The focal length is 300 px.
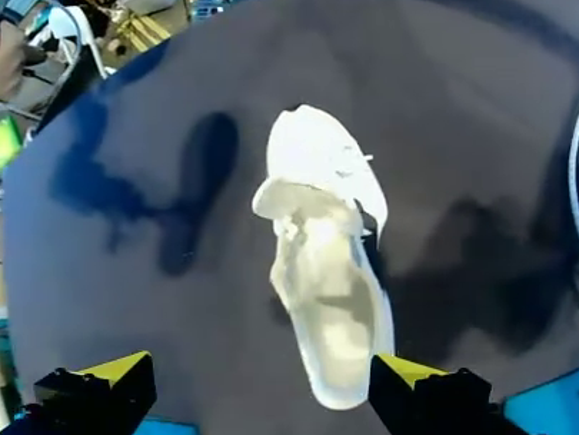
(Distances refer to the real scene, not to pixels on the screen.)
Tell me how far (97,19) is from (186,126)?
7.857ft

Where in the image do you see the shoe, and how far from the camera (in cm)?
(325, 251), 22.3 cm

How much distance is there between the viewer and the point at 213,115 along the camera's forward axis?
39.2 cm

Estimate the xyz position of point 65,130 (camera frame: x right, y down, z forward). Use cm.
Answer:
(-48.2, -20.3, 50.9)

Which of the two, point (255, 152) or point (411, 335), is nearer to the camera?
point (411, 335)

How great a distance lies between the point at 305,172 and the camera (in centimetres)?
26.6

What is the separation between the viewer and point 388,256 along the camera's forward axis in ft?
1.001

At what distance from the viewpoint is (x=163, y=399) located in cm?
35.8

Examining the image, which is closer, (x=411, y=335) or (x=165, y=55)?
(x=411, y=335)

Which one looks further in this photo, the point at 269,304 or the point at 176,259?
the point at 176,259

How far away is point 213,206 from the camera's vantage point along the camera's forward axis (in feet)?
1.218

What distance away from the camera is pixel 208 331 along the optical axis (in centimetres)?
35.1

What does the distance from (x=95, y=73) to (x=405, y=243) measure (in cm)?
110.3

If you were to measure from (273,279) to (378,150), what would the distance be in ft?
0.644

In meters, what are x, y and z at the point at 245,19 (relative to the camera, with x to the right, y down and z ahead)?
(-0.063, -0.319, 0.406)

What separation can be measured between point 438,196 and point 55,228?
2.157 feet

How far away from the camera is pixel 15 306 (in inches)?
20.41

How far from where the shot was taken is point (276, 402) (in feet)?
1.030
